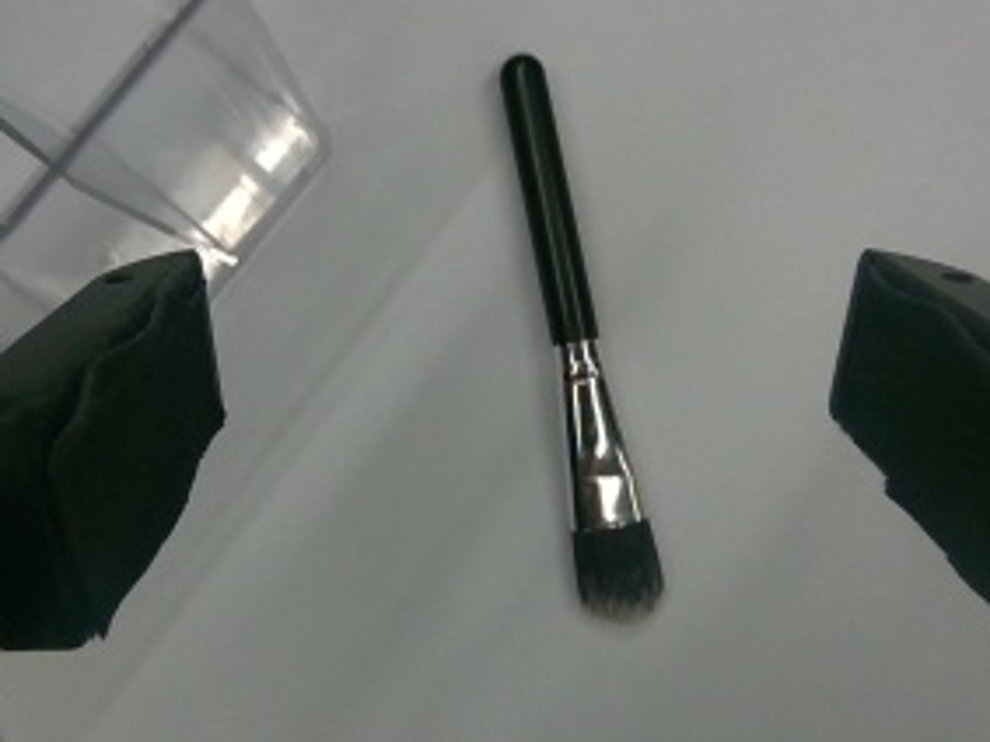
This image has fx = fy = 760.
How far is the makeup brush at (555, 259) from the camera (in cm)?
19.1
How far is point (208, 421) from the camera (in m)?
0.094
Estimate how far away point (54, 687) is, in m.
0.190
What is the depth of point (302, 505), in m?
0.194
